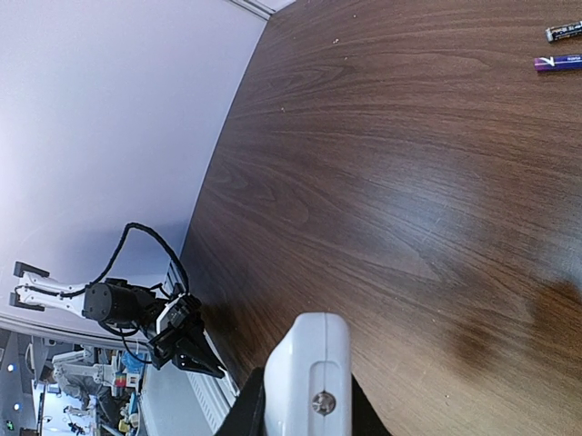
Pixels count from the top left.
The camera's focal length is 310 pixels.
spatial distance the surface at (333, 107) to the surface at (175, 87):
48.7 cm
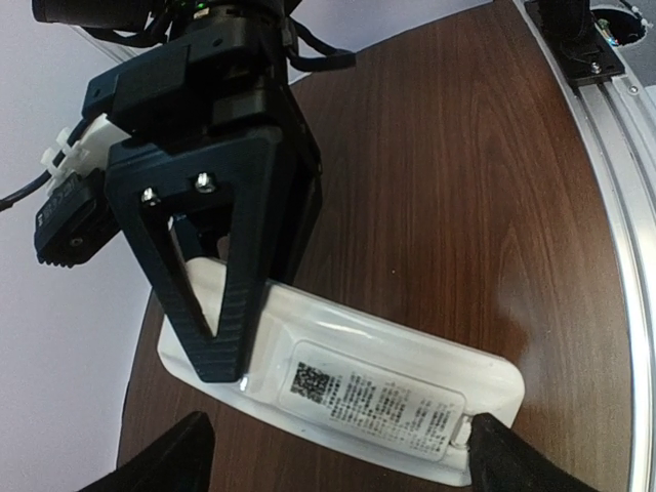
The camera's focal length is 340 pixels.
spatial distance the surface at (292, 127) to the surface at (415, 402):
9.4 cm
